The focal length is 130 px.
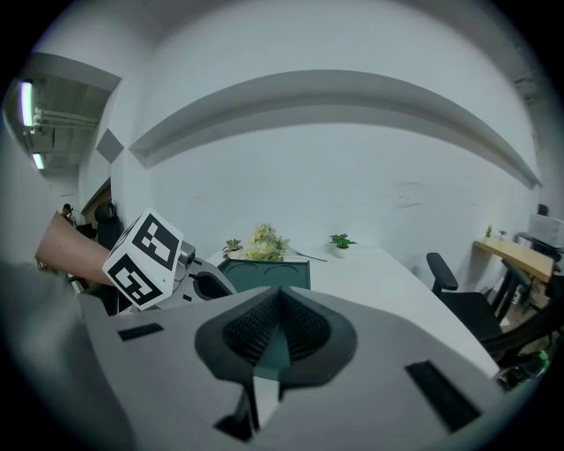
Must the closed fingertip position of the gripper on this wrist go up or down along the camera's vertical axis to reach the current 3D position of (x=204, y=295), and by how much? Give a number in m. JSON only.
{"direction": "down", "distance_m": 0.046}

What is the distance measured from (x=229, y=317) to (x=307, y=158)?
59.0 centimetres

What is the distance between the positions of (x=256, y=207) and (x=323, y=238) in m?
0.340

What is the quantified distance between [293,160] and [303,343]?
59.2 centimetres

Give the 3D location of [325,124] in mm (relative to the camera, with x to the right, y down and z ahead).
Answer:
(181, -431, 490)

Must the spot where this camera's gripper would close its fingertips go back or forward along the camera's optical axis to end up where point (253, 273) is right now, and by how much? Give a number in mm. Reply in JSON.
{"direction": "forward", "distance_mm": 208}

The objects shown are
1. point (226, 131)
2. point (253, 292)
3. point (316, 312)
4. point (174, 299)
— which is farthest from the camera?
point (226, 131)

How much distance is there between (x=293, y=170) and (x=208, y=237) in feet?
1.900

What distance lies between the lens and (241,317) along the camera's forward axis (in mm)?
64

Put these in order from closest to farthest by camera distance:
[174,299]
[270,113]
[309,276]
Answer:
[174,299], [309,276], [270,113]

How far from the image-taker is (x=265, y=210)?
608 mm

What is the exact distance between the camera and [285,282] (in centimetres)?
27.2

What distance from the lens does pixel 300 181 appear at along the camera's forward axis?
0.557 metres

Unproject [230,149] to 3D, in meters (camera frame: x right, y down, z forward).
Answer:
(-0.263, -0.363, 0.578)

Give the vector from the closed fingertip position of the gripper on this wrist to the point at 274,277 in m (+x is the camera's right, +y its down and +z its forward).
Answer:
(-0.015, 0.073, 0.185)

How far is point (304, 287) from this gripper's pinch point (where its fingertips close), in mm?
167

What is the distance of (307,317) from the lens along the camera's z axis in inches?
2.84

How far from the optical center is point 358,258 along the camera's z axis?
48.1 cm

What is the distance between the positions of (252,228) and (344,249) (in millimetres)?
422

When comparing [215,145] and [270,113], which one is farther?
[215,145]

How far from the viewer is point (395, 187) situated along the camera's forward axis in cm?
48.9

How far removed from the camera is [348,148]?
1.626 feet

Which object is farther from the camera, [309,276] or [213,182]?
[213,182]

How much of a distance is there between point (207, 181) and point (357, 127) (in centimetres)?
77.2

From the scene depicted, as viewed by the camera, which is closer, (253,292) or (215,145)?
(253,292)

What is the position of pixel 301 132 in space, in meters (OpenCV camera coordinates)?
(0.078, -0.397, 0.514)

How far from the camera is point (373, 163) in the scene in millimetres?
489
